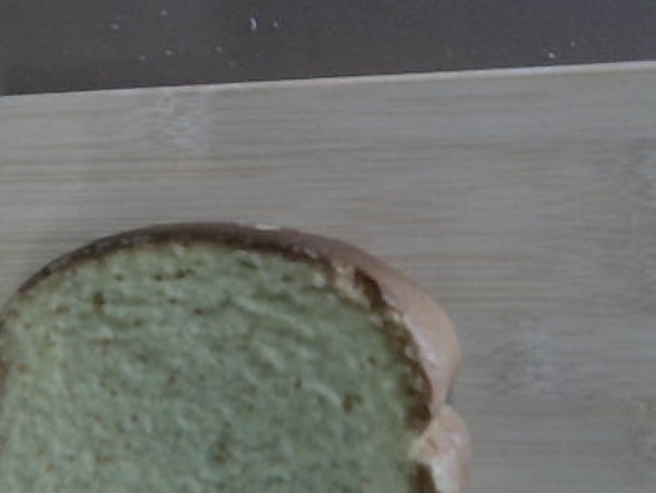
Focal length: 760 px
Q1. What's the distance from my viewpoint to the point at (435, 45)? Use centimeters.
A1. 18.8 cm.

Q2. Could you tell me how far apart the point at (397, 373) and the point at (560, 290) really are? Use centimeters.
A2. 5.3 cm.

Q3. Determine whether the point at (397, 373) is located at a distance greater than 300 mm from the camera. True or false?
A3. False.

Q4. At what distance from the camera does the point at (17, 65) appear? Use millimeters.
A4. 202 mm.

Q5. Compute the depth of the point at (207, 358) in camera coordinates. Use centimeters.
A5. 14.4 cm.

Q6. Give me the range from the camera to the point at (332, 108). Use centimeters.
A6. 17.7 cm.

